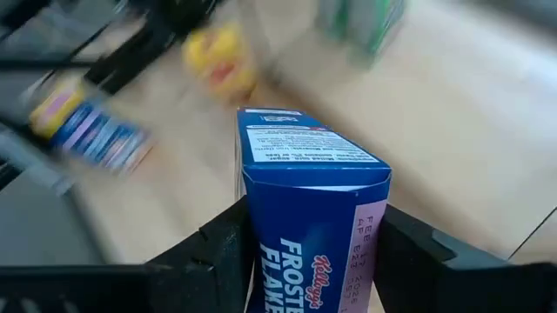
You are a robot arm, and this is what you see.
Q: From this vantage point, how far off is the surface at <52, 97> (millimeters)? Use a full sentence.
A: The camera is separated from the surface at <52, 97> by 404 mm.
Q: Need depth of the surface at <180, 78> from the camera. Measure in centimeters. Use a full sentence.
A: The camera sees the surface at <180, 78> at a depth of 53.7 cm.
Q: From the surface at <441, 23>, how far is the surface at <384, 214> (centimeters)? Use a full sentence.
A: The surface at <441, 23> and the surface at <384, 214> sit about 50.0 cm from each other.
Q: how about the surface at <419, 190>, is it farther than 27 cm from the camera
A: yes
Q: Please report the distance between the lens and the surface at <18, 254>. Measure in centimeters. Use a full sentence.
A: The camera sees the surface at <18, 254> at a depth of 48.1 cm.
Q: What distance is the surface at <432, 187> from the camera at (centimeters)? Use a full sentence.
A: Along the camera's viewing axis, the surface at <432, 187> is 34.3 cm out.
